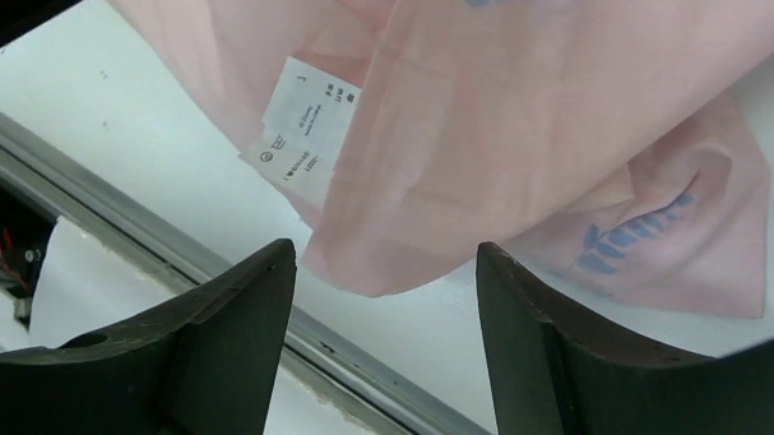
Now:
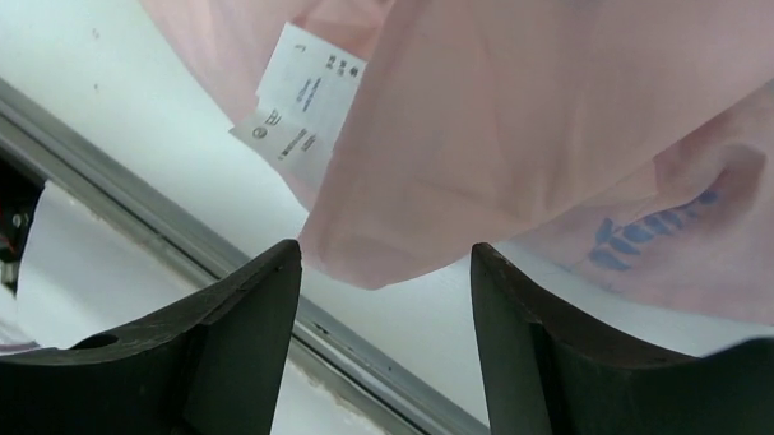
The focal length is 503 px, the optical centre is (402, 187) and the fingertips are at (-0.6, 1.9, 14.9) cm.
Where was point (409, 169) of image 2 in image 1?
[404, 184]
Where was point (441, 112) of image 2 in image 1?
[431, 131]
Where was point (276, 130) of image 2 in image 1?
[281, 154]
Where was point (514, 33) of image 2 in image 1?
[492, 58]
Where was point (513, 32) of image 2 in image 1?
[491, 57]
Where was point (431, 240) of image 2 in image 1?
[428, 250]
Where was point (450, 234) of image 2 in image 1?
[445, 243]
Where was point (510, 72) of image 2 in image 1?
[491, 92]
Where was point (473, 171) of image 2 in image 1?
[462, 183]
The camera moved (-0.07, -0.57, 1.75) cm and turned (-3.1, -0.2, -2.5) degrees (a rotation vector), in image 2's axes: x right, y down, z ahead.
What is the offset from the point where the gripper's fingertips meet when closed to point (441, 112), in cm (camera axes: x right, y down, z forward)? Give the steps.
In image 1: (431, 131)
Lens distortion: small
Without the rotation = (431, 131) rotated by (3.1, 0.2, 2.5) degrees = (436, 105)
Shift in y = 105 − 112 = -7 px, too small to triangulate
Depth by eye ≈ 17.9 cm
Right of the camera = (x − centre x) × depth / focal length = (441 − 402) × 17.9 / 503 = 1.4 cm
Down from the camera = (y − centre y) × depth / focal length = (112 − 187) × 17.9 / 503 = -2.7 cm
From the fingertips = (right, down, depth) − fingertips = (1.4, -2.7, 17.9) − (-0.6, 1.9, 14.9) = (2.0, -4.6, 3.0) cm
Would closing now pinch that exact spot? no
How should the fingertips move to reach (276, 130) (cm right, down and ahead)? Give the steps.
In image 1: (281, 154)
Lens distortion: small
Without the rotation = (281, 154) rotated by (3.1, 0.2, 2.5) degrees = (284, 121)
Shift in y = 121 − 130 = -9 px, too small to triangulate
Depth by eye ≈ 18.8 cm
Right of the camera = (x − centre x) × depth / focal length = (276 − 402) × 18.8 / 503 = -4.7 cm
Down from the camera = (y − centre y) × depth / focal length = (130 − 187) × 18.8 / 503 = -2.1 cm
From the fingertips = (right, down, depth) − fingertips = (-4.7, -2.1, 18.8) − (-0.6, 1.9, 14.9) = (-4.1, -4.0, 3.9) cm
Would closing now pinch that exact spot? no
